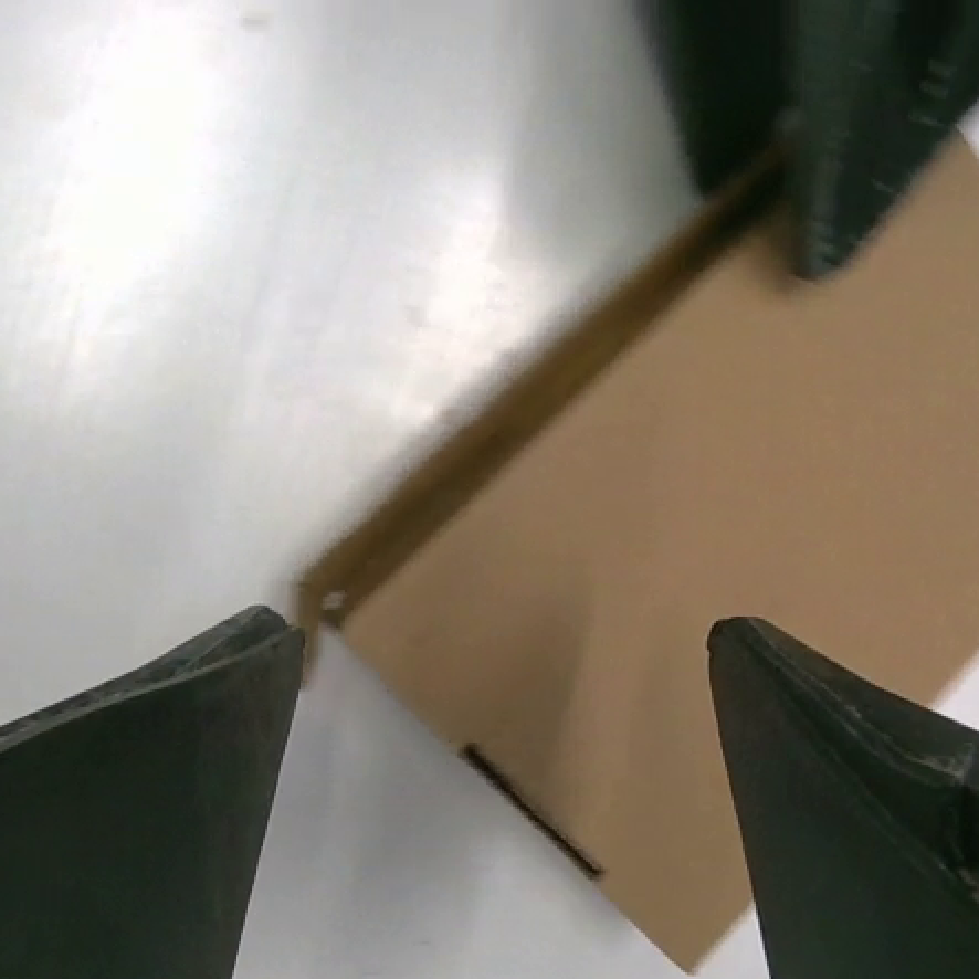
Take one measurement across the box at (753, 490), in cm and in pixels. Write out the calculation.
True size: about 13.7 cm
Opposite edges: (580, 326), (956, 682)
Apparent size = sqrt((956 - 580)^2 + (682 - 326)^2) = 518 px
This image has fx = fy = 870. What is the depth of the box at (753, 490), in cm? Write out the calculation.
Depth = focal length * true size / apparent size = 870 * 13.7 / 518 = 23.0 cm
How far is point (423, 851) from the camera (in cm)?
23.4
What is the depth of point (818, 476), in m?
0.215
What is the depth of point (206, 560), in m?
0.213
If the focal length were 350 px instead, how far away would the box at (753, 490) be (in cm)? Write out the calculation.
Depth = focal length * true size / apparent size = 350 * 13.7 / 518 = 9.3 cm
